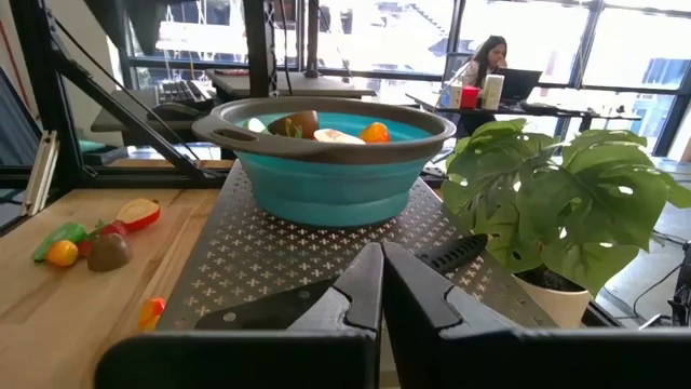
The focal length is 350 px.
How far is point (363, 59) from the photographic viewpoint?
11.334ft

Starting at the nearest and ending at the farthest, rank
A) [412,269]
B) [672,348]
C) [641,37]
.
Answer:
[672,348] → [412,269] → [641,37]

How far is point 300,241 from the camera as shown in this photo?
26.4cm

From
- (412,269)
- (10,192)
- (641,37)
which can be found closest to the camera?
(412,269)

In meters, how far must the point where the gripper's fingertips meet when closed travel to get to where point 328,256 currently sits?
0.142

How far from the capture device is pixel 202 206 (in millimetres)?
612

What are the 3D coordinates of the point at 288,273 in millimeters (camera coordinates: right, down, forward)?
(-41, 51, 226)

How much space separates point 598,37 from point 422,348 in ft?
15.952

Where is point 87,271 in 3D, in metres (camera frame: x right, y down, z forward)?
(-0.324, 0.094, 0.424)

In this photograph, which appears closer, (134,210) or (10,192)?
(134,210)

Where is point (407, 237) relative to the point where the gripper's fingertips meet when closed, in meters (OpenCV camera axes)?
(0.033, 0.015, 0.169)

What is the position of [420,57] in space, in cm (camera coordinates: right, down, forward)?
(68.3, -137.5, 351.4)

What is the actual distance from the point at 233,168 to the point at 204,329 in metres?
0.261

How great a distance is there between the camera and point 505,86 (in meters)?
2.570

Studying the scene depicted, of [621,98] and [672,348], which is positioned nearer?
[672,348]

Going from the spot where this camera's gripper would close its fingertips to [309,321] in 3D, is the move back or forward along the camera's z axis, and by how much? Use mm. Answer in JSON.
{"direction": "back", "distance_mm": 49}

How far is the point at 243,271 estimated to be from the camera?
22.4 centimetres

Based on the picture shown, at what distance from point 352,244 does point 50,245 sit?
416mm

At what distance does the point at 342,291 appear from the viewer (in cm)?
7.2

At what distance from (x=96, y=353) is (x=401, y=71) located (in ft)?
11.715

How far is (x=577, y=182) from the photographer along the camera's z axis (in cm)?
25.7

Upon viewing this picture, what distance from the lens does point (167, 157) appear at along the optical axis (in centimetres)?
65.4

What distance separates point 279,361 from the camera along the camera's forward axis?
0.112 ft

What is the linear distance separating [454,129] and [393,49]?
348.6 centimetres

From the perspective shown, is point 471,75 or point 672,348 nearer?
point 672,348

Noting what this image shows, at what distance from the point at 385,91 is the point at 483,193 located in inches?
134.73

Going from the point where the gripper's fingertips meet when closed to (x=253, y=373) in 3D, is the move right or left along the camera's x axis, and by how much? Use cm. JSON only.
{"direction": "left", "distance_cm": 2.0}
